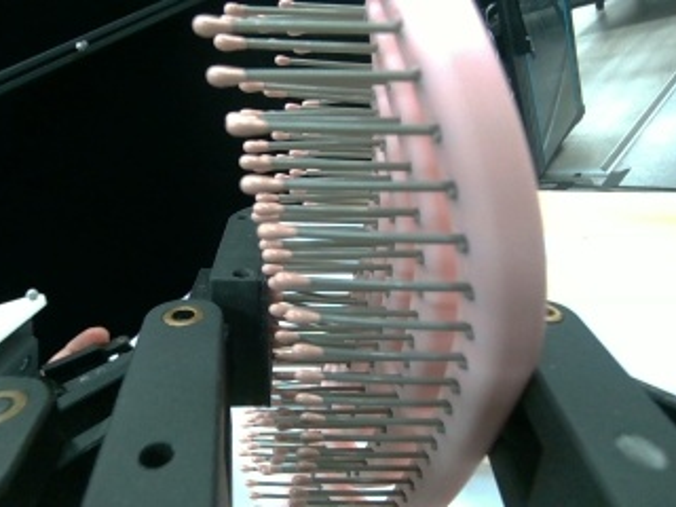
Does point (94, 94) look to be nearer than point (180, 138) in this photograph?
Yes

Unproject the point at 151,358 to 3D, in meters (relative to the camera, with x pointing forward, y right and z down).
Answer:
(0.064, -0.027, 0.015)

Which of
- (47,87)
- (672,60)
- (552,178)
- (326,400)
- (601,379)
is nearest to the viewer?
(601,379)

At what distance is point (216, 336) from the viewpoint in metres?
0.070

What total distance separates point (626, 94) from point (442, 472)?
2545 mm

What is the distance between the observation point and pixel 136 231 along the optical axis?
1.137 m

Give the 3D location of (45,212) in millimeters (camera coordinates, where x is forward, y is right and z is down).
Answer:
(1000, -675, -95)

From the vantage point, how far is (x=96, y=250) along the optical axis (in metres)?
1.084

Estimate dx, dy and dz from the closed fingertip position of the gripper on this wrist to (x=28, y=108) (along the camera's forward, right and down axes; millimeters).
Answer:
(831, -675, -325)

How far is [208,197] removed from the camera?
49.13 inches

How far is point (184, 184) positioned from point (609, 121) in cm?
177.5

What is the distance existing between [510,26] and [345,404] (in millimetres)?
1574

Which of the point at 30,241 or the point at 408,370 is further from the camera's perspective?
the point at 30,241

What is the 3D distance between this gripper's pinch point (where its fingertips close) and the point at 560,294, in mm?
298

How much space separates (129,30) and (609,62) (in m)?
2.478

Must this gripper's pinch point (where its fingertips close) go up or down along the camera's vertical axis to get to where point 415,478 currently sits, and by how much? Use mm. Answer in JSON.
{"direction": "down", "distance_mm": 33}

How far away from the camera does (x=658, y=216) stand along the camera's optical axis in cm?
41.4

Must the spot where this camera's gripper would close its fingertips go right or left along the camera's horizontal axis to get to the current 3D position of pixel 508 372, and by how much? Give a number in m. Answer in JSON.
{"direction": "right", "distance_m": 0.023}

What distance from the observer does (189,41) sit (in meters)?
1.144

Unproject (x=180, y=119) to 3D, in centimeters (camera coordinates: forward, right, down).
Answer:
(116.4, -41.1, -34.9)

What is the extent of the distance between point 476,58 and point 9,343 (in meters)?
0.258

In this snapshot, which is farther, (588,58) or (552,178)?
(588,58)

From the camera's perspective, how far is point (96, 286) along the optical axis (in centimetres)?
109.7

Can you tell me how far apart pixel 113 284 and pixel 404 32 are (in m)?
1.214

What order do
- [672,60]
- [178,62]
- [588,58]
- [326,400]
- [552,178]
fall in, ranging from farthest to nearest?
[588,58] → [672,60] → [552,178] → [178,62] → [326,400]

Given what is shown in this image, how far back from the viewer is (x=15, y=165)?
95.0cm

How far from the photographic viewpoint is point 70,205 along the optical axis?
3.385 feet
